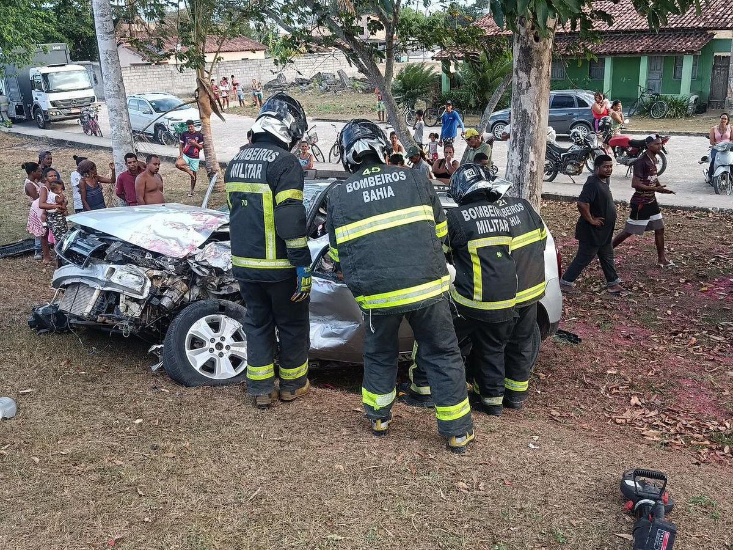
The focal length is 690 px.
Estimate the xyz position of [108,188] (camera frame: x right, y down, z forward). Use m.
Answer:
(-4.97, -1.67, 13.22)

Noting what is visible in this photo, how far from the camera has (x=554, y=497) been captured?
3594 millimetres

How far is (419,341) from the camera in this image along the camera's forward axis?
410 centimetres

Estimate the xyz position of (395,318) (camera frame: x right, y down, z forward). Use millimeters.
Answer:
(171, 253, 4039)

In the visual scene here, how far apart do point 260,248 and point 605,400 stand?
2992mm

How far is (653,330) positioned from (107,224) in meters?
5.18

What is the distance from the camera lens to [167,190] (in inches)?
603

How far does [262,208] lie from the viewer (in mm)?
4430

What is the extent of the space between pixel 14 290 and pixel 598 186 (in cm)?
670

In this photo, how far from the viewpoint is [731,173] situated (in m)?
12.6

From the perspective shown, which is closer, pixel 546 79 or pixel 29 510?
pixel 29 510

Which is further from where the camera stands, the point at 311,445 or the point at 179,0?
the point at 179,0

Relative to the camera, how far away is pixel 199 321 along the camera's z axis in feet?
16.4

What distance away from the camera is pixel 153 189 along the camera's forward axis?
345 inches

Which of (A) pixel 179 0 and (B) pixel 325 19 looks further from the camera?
(A) pixel 179 0

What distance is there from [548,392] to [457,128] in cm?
1337

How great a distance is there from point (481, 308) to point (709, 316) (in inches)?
148

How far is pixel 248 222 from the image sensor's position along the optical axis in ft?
14.7

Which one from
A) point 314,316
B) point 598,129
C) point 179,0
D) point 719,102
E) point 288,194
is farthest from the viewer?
point 719,102

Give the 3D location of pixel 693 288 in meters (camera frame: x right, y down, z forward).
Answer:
(3.73, 0.15, 7.82)

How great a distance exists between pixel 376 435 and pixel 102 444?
5.55 feet

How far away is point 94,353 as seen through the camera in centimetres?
568

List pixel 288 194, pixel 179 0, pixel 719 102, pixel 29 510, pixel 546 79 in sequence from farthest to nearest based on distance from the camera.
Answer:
pixel 719 102, pixel 179 0, pixel 546 79, pixel 288 194, pixel 29 510
